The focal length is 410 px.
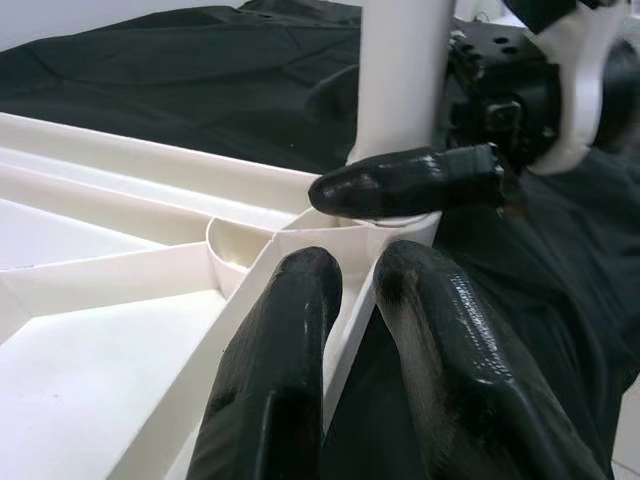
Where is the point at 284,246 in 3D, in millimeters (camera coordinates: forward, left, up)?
(177, 17, -3)

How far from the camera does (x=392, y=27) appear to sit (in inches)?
6.08

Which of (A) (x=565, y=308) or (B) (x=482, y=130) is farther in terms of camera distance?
(A) (x=565, y=308)

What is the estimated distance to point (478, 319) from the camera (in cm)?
6.5

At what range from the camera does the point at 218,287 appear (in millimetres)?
202

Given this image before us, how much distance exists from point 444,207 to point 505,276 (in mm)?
112

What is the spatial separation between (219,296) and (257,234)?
38 millimetres

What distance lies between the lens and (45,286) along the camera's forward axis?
0.188m

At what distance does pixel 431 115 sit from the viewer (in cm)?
17.0

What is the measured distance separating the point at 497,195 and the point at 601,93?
0.051 m

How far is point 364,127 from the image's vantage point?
183mm

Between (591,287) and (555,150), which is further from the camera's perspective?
(591,287)

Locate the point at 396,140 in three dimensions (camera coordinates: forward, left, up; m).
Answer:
(0.177, -0.032, 0.043)

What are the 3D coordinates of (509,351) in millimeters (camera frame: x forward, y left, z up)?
(61, -28, -17)

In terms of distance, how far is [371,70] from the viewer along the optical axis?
167 millimetres

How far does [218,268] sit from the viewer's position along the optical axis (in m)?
0.188

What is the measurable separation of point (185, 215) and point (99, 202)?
0.060 metres

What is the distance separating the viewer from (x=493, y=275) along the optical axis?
0.240 m

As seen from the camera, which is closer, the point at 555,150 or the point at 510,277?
the point at 555,150

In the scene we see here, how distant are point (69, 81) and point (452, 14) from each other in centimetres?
52.8
